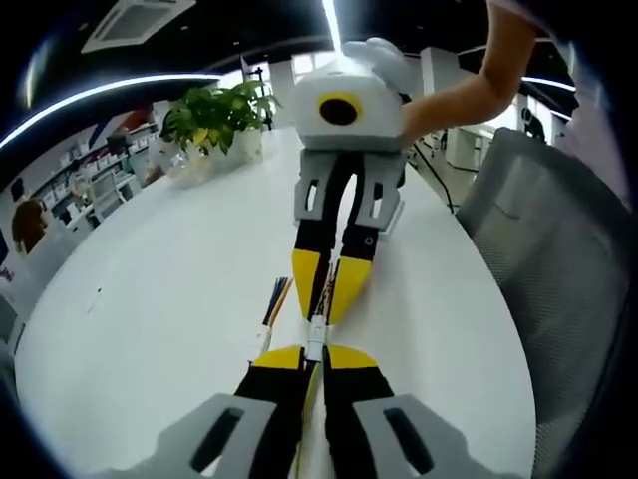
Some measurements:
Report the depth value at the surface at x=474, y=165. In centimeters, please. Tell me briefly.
Seen from the camera, the surface at x=474, y=165 lies at a depth of 255.5 cm.

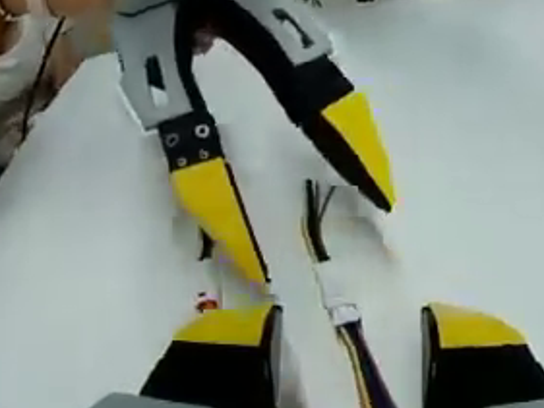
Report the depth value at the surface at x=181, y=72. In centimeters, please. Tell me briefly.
Seen from the camera, the surface at x=181, y=72 lies at a depth of 16.3 cm.

